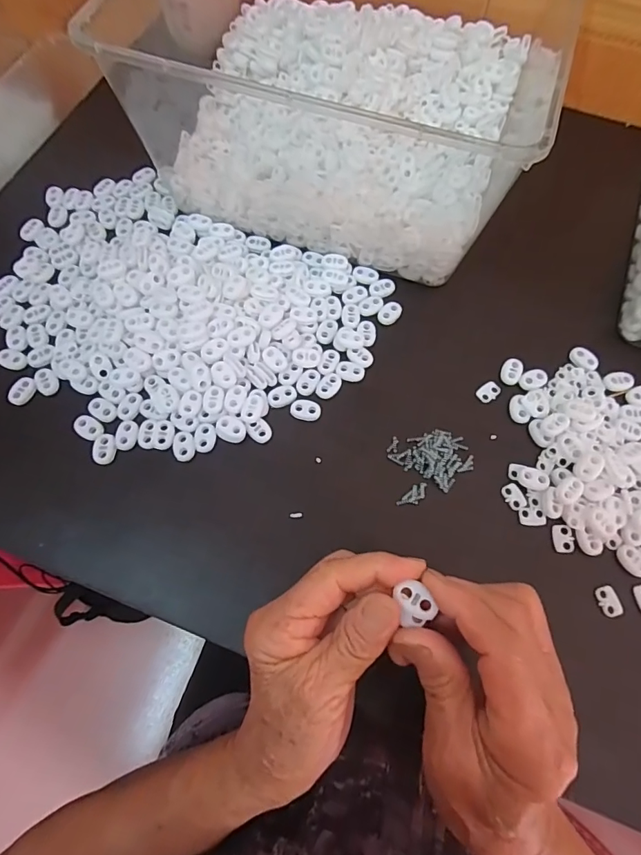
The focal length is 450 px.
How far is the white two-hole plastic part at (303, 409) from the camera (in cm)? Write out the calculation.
Edge pixels: (289, 410), (321, 410)
Real span ~ 2.4 cm
Span in the image = 321 - 289 = 32 px
Distance from the camera = focal length * real span / span in the image = 450 * 2.4 / 32 = 33.8 cm
